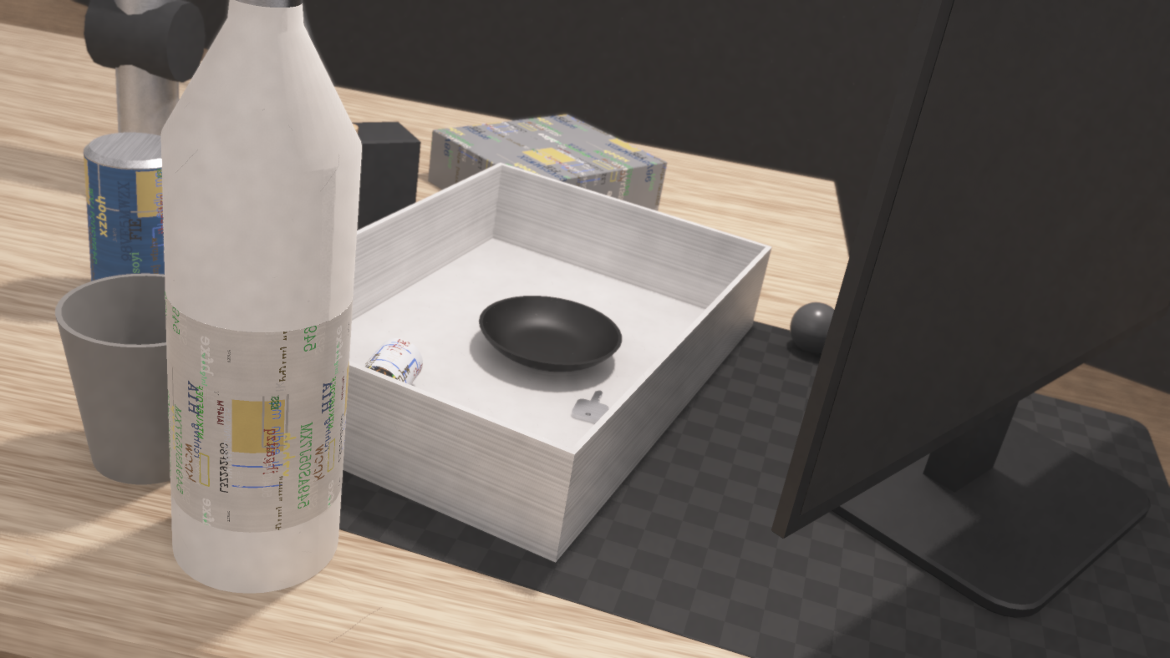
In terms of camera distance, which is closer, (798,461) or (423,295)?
(798,461)

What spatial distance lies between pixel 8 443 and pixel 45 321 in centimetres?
15.4

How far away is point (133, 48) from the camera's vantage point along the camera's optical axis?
35.78 inches

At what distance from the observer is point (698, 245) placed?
36.72 inches

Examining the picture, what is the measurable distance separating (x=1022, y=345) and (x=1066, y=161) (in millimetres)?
130

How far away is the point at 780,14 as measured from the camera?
3.388 m

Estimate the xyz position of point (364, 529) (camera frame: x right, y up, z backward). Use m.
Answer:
(-0.126, -0.115, -0.627)

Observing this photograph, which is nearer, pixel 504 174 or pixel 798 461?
pixel 798 461

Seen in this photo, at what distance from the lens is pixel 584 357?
83.3 cm

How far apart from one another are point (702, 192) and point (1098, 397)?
227.4 centimetres

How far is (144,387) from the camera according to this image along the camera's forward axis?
23.36 inches

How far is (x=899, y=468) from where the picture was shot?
24.27 inches

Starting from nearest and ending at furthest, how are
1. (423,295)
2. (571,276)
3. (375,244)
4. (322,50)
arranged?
1. (375,244)
2. (423,295)
3. (571,276)
4. (322,50)

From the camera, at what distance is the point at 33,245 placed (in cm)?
87.5

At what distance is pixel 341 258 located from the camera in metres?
0.510

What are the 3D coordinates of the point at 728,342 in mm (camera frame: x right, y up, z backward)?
(114, -11, -873)

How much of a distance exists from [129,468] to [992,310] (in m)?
0.496
